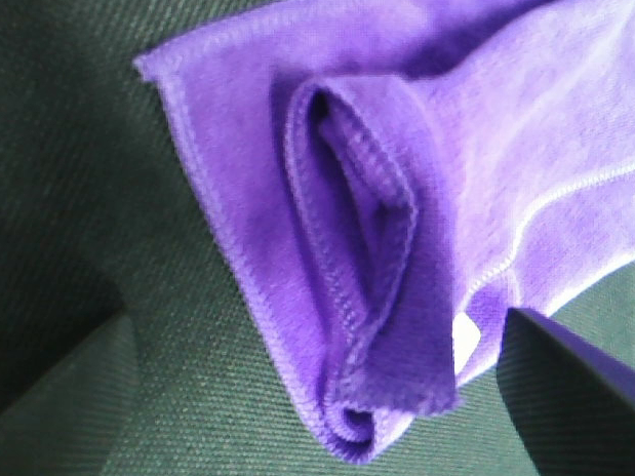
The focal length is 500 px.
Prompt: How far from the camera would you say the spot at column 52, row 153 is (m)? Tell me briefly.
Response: The spot at column 52, row 153 has a depth from the camera of 0.111 m.

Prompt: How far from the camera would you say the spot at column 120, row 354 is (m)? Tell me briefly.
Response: The spot at column 120, row 354 has a depth from the camera of 0.112 m.

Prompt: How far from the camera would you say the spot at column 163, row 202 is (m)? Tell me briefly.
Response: The spot at column 163, row 202 has a depth from the camera of 0.126 m.

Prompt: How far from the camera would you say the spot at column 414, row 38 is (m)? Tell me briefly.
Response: The spot at column 414, row 38 has a depth from the camera of 0.148 m.

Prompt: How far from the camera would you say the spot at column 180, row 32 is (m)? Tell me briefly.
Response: The spot at column 180, row 32 has a depth from the camera of 0.118 m.

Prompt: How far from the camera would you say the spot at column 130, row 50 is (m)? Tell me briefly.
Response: The spot at column 130, row 50 has a depth from the camera of 0.114 m.

